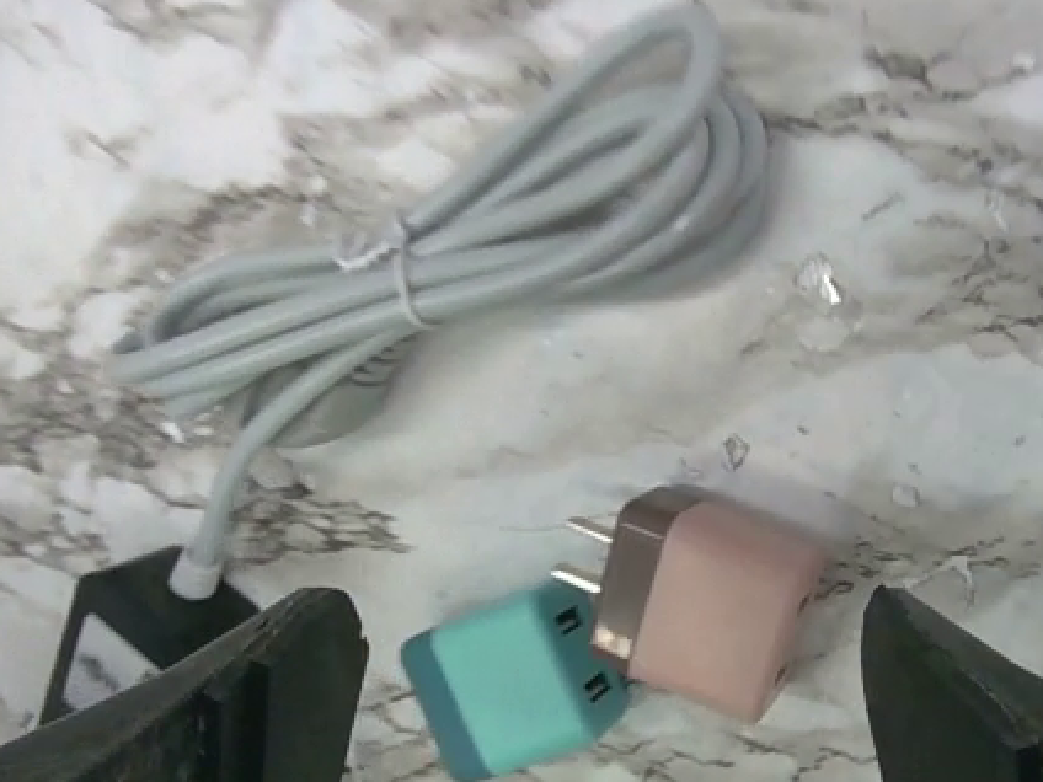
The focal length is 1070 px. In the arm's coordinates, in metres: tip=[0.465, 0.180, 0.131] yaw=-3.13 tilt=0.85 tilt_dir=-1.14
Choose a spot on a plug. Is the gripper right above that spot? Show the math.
Plug: at (704, 584)
Where the gripper would land: (821, 506)
Offset right in the picture ~ -0.018 m
Offset up in the picture ~ -0.015 m
Picture right, in the arm's axes = (cos(yaw), sin(yaw)) = (cos(-3.13), sin(-3.13)) = (-1.000, -0.012)
Picture up, in the arm's axes = (-sin(yaw), cos(yaw)) = (0.012, -1.000)
Move = offset right * picture right + offset up * picture up = -0.018 * (-1.000, -0.012) + (-0.015) * (0.012, -1.000) = (0.018, 0.015) m
New position = tip + move = (0.465, 0.180) + (0.018, 0.015) = (0.483, 0.195) m
Distance to move = sqrt(0.018**2 + 0.015**2) = 0.023 m
Lined up (within 0.02 m)? 0.023 >= 0.02, so no
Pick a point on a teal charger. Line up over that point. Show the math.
Teal charger: at (517, 687)
Where the gripper would land: (821, 506)
Offset right in the picture ~ -0.070 m
Offset up in the picture ~ -0.045 m
Picture right, in the arm's axes = (cos(yaw), sin(yaw)) = (cos(-3.13), sin(-3.13)) = (-1.000, -0.012)
Picture up, in the arm's axes = (-sin(yaw), cos(yaw)) = (0.012, -1.000)
Move = offset right * picture right + offset up * picture up = -0.070 * (-1.000, -0.012) + (-0.045) * (0.012, -1.000) = (0.069, 0.046) m
New position = tip + move = (0.465, 0.180) + (0.069, 0.046) = (0.534, 0.226) m
Distance to move = sqrt(0.069**2 + 0.046**2) = 0.083 m
Lined up before moving (within 0.02 m)? 0.083 >= 0.02, so no
